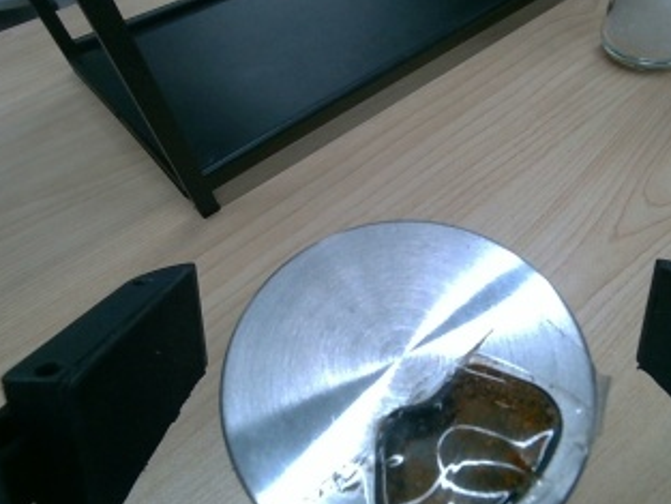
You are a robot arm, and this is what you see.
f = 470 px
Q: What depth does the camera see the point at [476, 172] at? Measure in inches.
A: 10.0 in.
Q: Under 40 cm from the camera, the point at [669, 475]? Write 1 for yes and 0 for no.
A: 1
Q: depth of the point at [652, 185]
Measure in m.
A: 0.229 m.
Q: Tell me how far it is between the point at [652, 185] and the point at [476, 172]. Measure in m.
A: 0.090 m.
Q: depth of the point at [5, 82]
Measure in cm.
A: 39.6 cm.
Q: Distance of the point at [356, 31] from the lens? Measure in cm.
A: 33.6 cm.
